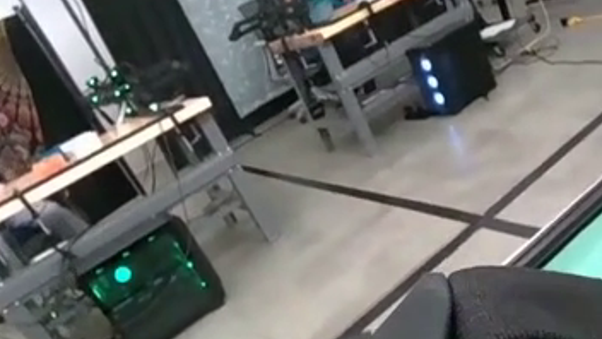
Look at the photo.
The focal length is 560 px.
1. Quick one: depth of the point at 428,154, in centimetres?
About 318.1 cm
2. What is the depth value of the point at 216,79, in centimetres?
About 516.5 cm
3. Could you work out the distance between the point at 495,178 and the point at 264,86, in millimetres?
About 3158 mm
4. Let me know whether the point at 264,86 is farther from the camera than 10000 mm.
Nope
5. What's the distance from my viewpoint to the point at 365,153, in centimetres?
About 372.1 cm
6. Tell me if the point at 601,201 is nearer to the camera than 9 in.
Nope
